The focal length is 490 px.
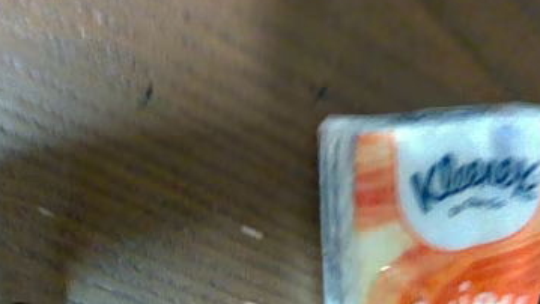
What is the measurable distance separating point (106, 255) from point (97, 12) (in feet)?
0.16

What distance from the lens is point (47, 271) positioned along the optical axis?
10.2cm

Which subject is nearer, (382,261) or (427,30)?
(382,261)

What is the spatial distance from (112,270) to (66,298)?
0.01m

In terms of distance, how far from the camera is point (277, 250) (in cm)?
11.4

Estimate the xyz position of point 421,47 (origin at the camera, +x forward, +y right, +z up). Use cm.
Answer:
(11.6, 3.6, 2.5)

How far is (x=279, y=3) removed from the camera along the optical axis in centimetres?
10.6

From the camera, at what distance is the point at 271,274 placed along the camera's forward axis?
0.11 meters

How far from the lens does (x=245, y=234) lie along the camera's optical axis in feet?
0.36

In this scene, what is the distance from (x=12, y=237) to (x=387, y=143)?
0.252 ft

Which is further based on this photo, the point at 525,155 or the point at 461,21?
the point at 461,21

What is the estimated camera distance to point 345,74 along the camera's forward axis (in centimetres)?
11.2

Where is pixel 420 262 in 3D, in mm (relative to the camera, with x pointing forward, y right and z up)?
(93, 29, -21)

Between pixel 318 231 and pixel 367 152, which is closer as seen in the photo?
pixel 367 152

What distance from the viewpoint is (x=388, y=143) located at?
0.09 m

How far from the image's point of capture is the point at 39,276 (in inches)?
4.00

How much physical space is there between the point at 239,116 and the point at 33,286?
2.21 inches

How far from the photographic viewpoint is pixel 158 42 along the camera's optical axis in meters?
0.10

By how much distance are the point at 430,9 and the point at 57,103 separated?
85mm

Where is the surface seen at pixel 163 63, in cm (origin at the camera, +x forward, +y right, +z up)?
(10.2, -2.2, 1.8)

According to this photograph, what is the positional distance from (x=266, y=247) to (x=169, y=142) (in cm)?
3.3
